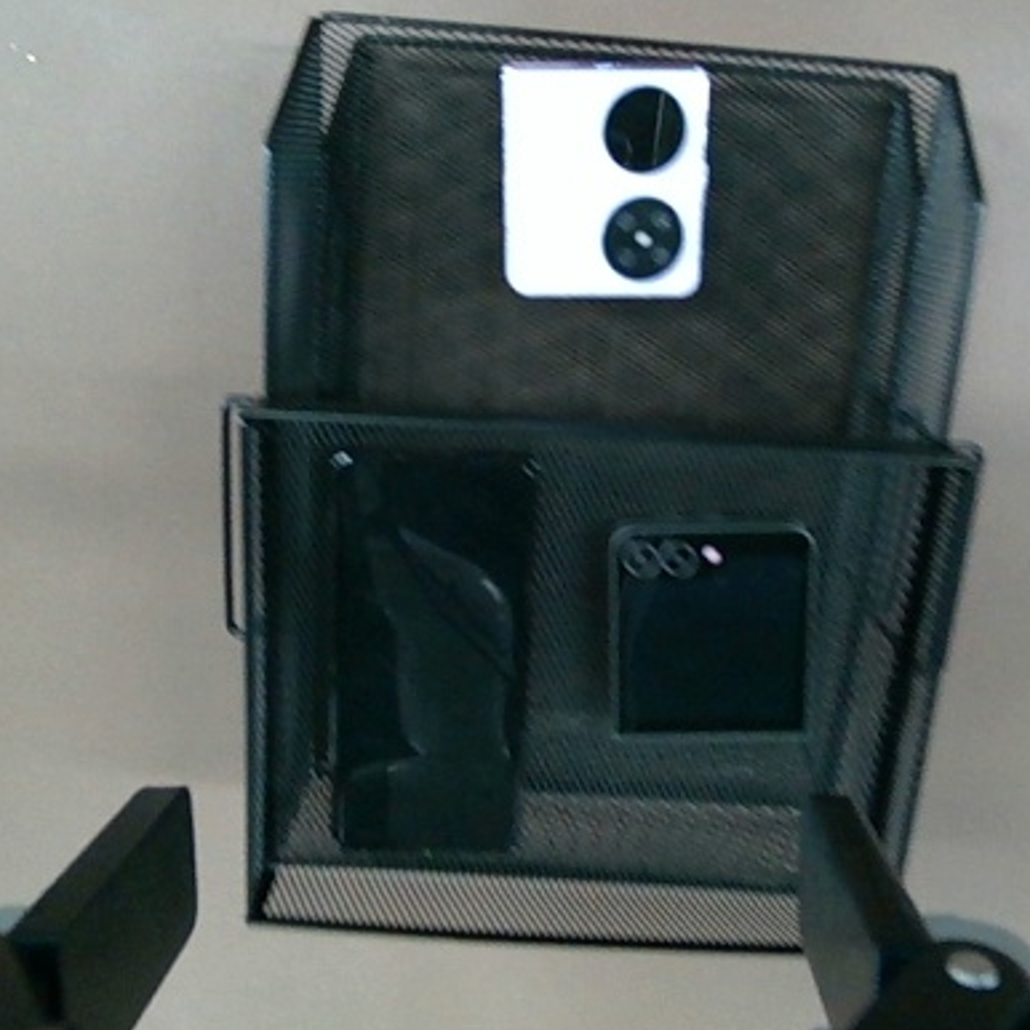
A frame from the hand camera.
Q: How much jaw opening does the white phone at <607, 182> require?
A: 7.7 centimetres.
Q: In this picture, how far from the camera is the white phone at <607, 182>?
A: 38.4 centimetres.
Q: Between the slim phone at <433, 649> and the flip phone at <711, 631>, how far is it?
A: 10.1 centimetres.
